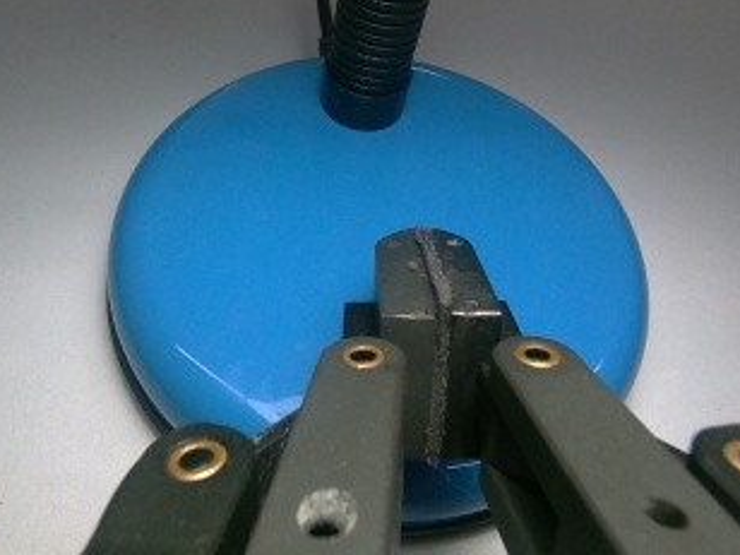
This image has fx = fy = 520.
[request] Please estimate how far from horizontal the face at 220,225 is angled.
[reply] 4 degrees
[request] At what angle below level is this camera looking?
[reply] 56 degrees
